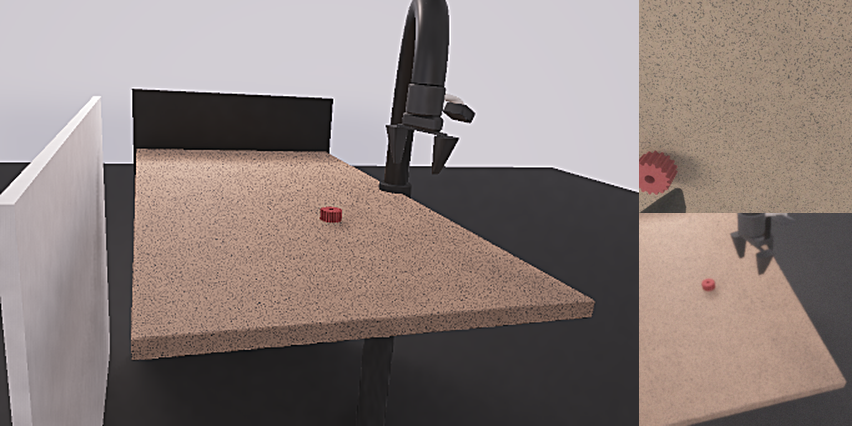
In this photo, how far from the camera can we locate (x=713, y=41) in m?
0.23

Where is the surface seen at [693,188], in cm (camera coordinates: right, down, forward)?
(-6.7, 10.5, 31.6)

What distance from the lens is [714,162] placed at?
11.62 inches

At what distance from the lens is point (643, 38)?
0.24m

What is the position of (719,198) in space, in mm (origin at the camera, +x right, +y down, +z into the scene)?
(-33, 122, 319)

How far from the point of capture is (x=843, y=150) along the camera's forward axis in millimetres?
265

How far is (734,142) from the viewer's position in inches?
11.00

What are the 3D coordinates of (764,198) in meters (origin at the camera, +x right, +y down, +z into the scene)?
(0.024, 0.120, 0.310)

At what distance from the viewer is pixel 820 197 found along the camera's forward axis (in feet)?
0.98

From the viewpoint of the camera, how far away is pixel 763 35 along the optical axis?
0.23 meters

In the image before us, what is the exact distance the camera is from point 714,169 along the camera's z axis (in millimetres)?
300

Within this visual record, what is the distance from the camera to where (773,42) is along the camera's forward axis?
22.7 cm
